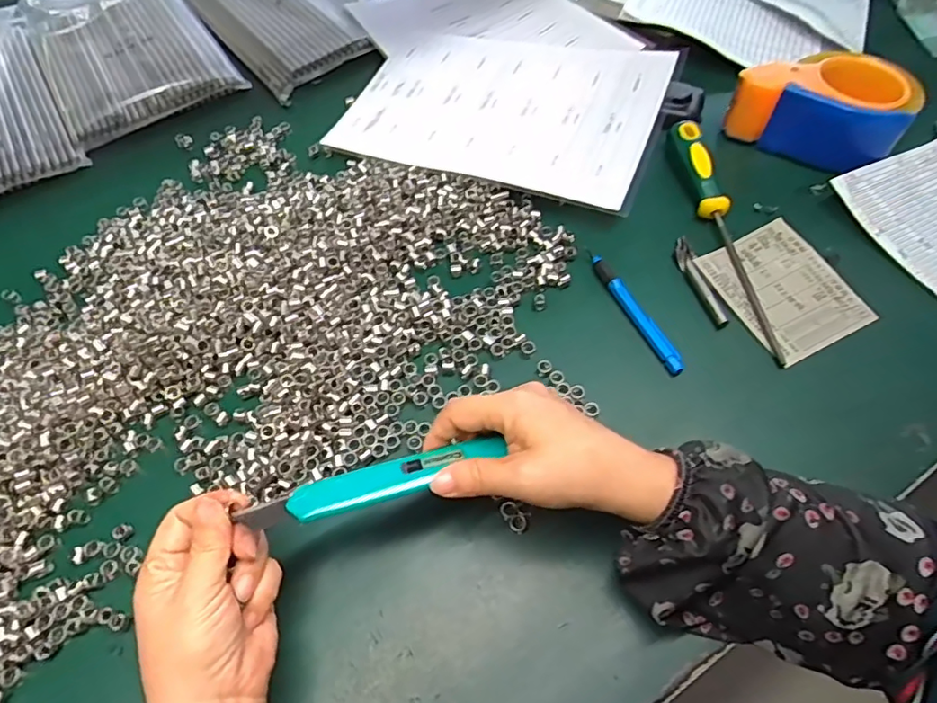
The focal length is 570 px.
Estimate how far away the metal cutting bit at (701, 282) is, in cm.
44.5
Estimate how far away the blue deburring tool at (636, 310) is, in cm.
42.9
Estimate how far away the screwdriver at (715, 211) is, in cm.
45.5
